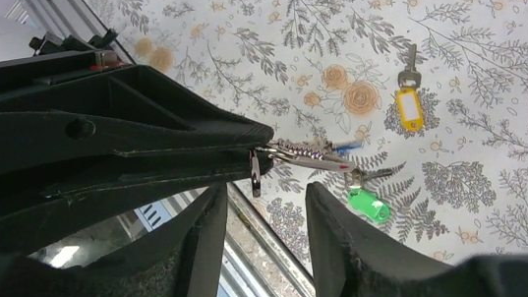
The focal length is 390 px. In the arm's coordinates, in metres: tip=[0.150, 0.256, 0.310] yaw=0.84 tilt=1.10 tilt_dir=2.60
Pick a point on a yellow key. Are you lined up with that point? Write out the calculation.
Yellow key: at (410, 111)
Going straight down, the gripper lands at: (364, 207)
Offset right in the picture: about 0.056 m
Offset up in the picture: about 0.104 m
Picture right, in the arm's axes = (cos(yaw), sin(yaw)) = (cos(0.84), sin(0.84)) = (0.667, 0.745)
Picture up, in the arm's axes = (-sin(yaw), cos(yaw)) = (-0.745, 0.667)
Move = offset right * picture right + offset up * picture up = 0.056 * (0.667, 0.745) + 0.104 * (-0.745, 0.667) = (-0.040, 0.111) m
Target = tip + move = (0.150, 0.256) + (-0.040, 0.111) = (0.110, 0.367) m
Length of the move = sqrt((-0.040)^2 + 0.111^2) = 0.118 m
Lined up (within 0.02 m)? 0.118 >= 0.02, so no
